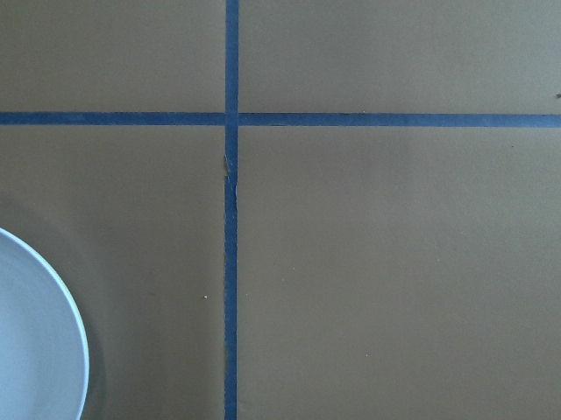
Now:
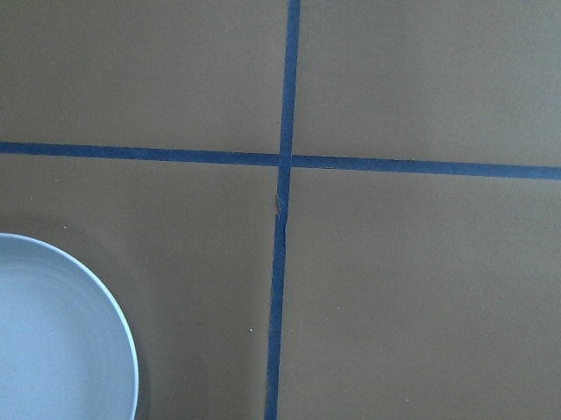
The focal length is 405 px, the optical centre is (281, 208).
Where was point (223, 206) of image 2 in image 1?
[169, 169]
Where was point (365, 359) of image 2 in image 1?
[324, 318]
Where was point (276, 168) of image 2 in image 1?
[223, 127]
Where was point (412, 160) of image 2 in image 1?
[363, 113]
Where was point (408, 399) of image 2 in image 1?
[367, 355]
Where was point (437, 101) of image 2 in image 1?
[386, 50]
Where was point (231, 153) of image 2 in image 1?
[174, 113]
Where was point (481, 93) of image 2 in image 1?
[430, 40]
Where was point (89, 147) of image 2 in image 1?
[19, 113]
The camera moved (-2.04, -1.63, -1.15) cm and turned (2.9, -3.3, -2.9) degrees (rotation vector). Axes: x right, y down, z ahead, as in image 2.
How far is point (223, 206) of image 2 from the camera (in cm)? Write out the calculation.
Same point in image 1: (169, 169)
Lens distortion: small
Corrected for the turn = (169, 169) rotated by (-2.9, 3.3, 2.9) degrees = (196, 185)
Parallax in x = 196 - 223 = -27 px
Pixels from centre = 196 - 281 = -85 px
Depth = (focal length * move right - pixels from centre * move ahead) / parallax = (405 * (-2.04) - (-85) * (-1.15)) / (-27) = (-826.2 - 97.75) / (-27) = -923.95 / (-27) = 34.2 cm
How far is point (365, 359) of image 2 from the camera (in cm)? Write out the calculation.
Same point in image 1: (324, 318)
Lens distortion: small
Corrected for the turn = (324, 318) rotated by (-2.9, 3.3, 2.9) degrees = (342, 344)
Parallax in x = 342 - 365 = -23 px
Pixels from centre = 342 - 281 = 61 px
Depth = (focal length * move right - pixels from centre * move ahead) / parallax = (405 * (-2.04) - 61 * (-1.15)) / (-23) = (-826.2 - (-70.15)) / (-23) = -756.05 / (-23) = 32.9 cm
